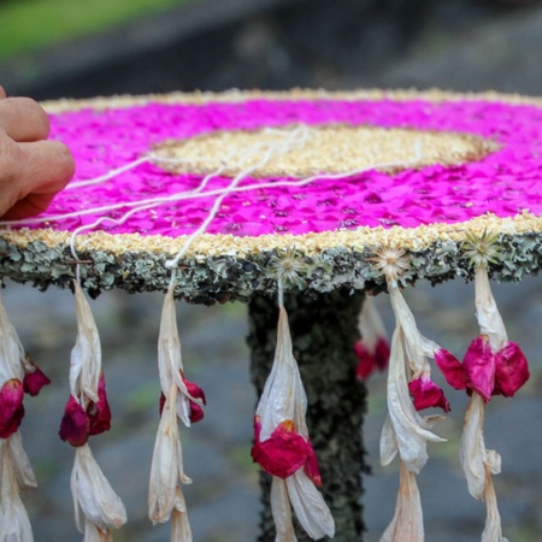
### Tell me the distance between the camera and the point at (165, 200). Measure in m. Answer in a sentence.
From where the picture was taken, the point at (165, 200) is about 0.699 metres away.

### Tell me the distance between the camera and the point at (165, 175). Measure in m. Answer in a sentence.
From where the picture was taken, the point at (165, 175) is about 0.775 metres away.

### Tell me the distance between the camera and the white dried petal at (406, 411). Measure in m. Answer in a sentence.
From where the picture was taken, the white dried petal at (406, 411) is about 0.637 metres away.

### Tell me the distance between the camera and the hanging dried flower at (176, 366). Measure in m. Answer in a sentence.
From where the picture was taken, the hanging dried flower at (176, 366) is about 0.634 metres away.

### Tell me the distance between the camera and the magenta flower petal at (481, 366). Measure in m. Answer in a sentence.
From where the picture was taken, the magenta flower petal at (481, 366) is about 0.634 metres away.

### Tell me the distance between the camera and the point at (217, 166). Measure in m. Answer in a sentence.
From where the picture was taken, the point at (217, 166) is about 0.785 metres away.

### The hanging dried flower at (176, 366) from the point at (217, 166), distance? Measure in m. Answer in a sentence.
The distance separating the hanging dried flower at (176, 366) and the point at (217, 166) is roughly 0.176 metres.

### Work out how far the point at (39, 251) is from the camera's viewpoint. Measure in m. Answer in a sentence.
Relative to the camera, the point at (39, 251) sits at a depth of 0.649 metres.

